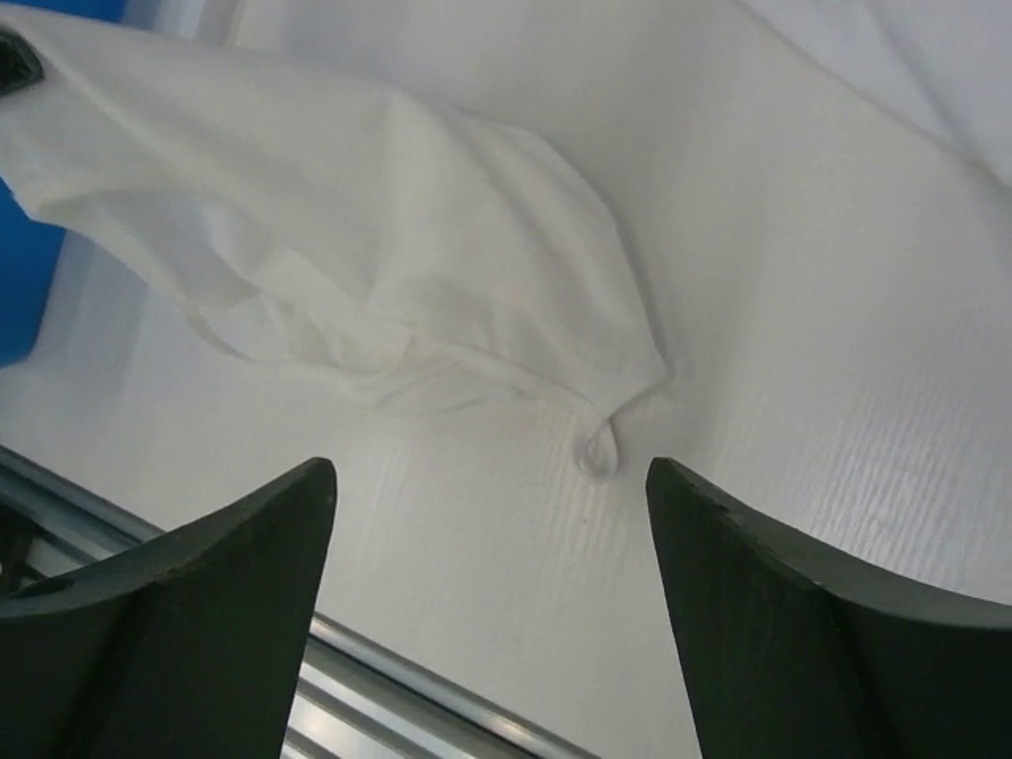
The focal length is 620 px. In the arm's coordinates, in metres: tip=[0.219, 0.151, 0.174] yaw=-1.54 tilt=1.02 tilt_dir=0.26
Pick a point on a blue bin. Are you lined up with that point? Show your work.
Blue bin: pixel (29, 245)
Going straight down, the gripper lands at: (606, 461)
Error right in the image: about -0.369 m
Error up in the image: about 0.134 m
Image right, in the arm's axes = (cos(yaw), sin(yaw)) = (cos(-1.54), sin(-1.54)) = (0.031, -1.000)
Image up, in the arm's axes = (-sin(yaw), cos(yaw)) = (1.000, 0.031)
Move = error right * image right + error up * image up = -0.369 * (0.031, -1.000) + 0.134 * (1.000, 0.031) = (0.123, 0.373) m
Goal = tip + move = (0.219, 0.151) + (0.123, 0.373) = (0.342, 0.524) m
Distance to move = sqrt(0.123^2 + 0.373^2) = 0.393 m
Lined up (within 0.02 m)? 0.393 >= 0.02, so no
